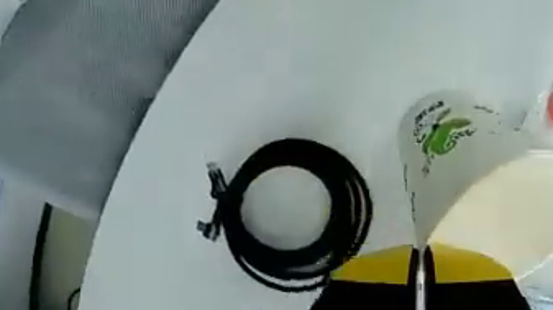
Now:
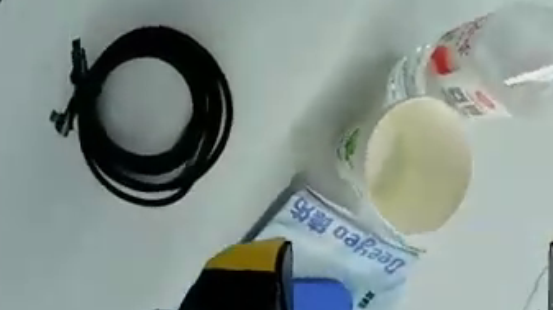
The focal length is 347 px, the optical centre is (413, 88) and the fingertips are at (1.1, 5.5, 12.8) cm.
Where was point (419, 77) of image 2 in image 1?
[541, 130]
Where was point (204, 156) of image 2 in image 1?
[350, 242]
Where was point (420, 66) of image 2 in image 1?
[540, 118]
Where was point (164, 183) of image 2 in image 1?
[315, 270]
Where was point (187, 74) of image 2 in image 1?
[320, 173]
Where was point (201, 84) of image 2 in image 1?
[334, 179]
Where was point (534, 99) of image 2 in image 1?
out of view
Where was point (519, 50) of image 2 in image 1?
out of view
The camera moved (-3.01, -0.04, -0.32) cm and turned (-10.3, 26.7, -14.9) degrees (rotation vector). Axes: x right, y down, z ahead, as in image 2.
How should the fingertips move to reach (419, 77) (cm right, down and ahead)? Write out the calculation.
In image 1: (541, 130)
Lens distortion: too large to triangulate
Depth by eye ≈ 21.5 cm
Right of the camera = (x − centre x) × depth ÷ focal length = (419 − 413) × 21.5 ÷ 347 = 0.4 cm
Down from the camera = (y − centre y) × depth ÷ focal length = (77 − 88) × 21.5 ÷ 347 = -0.7 cm
From the fingertips = (right, down, depth) − fingertips = (0.4, -0.7, 21.5) − (1.1, 5.5, 12.8) = (-0.7, -6.2, 8.7) cm
Is that point where the fingertips would close? no
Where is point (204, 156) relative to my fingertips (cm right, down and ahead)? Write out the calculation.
In image 1: (350, 242)
Lens distortion: too large to triangulate
Depth by eye ≈ 18.6 cm
Right of the camera ≈ -13.2 cm
Down from the camera ≈ 4.3 cm
From the fingertips = (right, down, depth) − fingertips = (-13.2, 4.3, 18.6) − (1.1, 5.5, 12.8) = (-14.3, -1.2, 5.8) cm
Is that point where the fingertips would close? no
